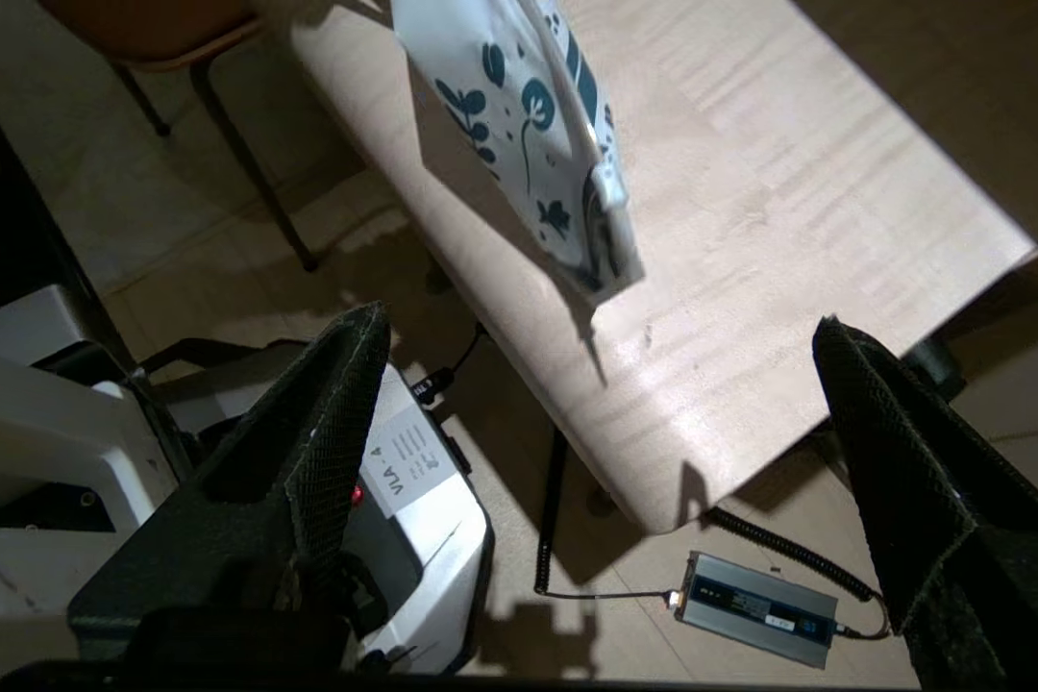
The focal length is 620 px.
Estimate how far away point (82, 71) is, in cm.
120.0
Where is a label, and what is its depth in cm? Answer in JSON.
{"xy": [406, 464], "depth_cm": 74.0}
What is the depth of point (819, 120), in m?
0.293
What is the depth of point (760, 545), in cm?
97.8
